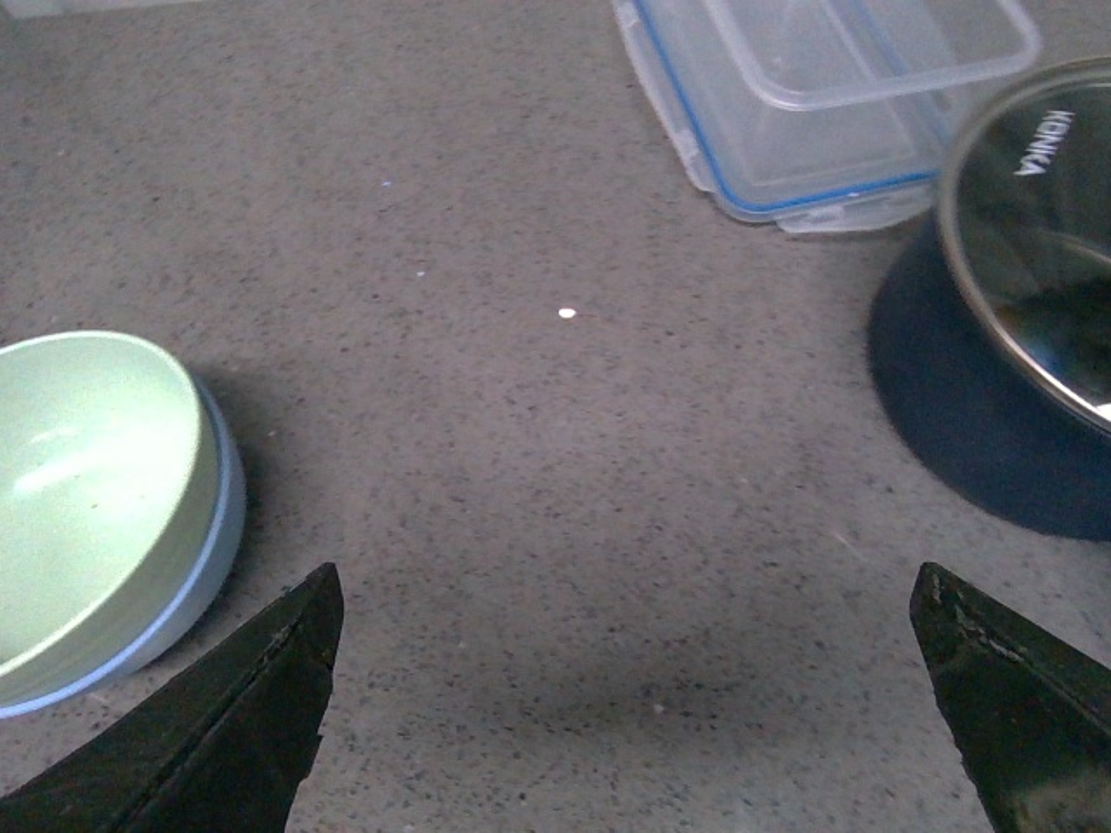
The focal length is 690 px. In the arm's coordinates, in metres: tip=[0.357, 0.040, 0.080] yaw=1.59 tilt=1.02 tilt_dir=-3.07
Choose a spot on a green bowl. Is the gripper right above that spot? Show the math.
Green bowl: at (106, 432)
Where the gripper would land: (610, 710)
Error right in the picture: about -0.197 m
Error up in the picture: about 0.096 m
Picture right, in the arm's axes = (cos(yaw), sin(yaw)) = (cos(1.59), sin(1.59)) = (-0.019, 1.000)
Picture up, in the arm's axes = (-sin(yaw), cos(yaw)) = (-1.000, -0.019)
Move = error right * picture right + error up * picture up = -0.197 * (-0.019, 1.000) + 0.096 * (-1.000, -0.019) = (-0.092, -0.199) m
New position = tip + move = (0.357, 0.040) + (-0.092, -0.199) = (0.265, -0.159) m
Distance to move = sqrt((-0.092)^2 + (-0.199)^2) = 0.219 m
Lined up (within 0.02 m)? 0.219 >= 0.02, so no
